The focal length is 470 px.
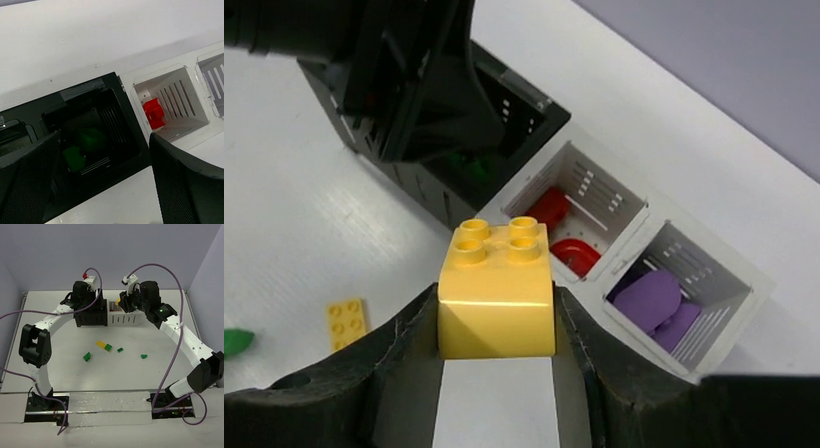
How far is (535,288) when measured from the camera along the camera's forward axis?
0.131 meters

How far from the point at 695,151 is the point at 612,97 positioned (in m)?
0.107

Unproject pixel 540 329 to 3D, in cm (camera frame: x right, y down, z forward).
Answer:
(0.5, 2.9, 12.7)

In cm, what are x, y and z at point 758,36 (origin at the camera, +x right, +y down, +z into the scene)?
(21.9, -17.3, 43.8)

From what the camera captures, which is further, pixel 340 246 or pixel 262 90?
pixel 262 90

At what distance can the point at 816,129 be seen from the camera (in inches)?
18.31

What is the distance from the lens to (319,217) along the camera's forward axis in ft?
1.481

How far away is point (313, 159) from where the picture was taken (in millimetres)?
471

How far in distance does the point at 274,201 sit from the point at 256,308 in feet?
0.346

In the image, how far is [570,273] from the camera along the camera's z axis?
0.316 metres

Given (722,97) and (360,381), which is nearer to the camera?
(360,381)

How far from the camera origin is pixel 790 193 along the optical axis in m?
0.499

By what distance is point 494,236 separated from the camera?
16.2cm

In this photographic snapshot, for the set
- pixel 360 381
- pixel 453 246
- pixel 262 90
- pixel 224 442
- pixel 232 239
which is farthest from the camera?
pixel 262 90

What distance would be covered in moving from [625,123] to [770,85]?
0.473 feet

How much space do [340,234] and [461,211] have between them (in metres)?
0.162

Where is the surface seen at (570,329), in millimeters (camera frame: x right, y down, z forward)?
(11, 23, 104)

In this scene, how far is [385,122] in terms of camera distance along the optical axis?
232 mm

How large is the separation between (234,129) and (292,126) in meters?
0.058

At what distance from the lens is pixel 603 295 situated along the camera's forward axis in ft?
1.030

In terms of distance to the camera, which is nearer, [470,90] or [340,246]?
[470,90]

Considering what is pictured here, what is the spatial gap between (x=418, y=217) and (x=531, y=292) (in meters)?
0.346

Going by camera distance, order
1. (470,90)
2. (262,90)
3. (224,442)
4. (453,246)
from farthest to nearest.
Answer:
(262,90) > (470,90) > (453,246) > (224,442)
